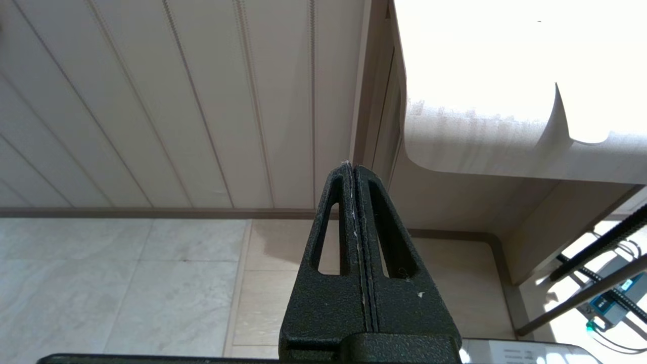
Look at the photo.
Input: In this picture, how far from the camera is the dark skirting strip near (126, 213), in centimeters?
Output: 127.8
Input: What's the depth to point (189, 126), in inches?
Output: 34.2
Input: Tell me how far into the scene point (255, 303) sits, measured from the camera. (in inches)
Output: 43.2
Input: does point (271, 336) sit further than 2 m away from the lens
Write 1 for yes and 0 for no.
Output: 0
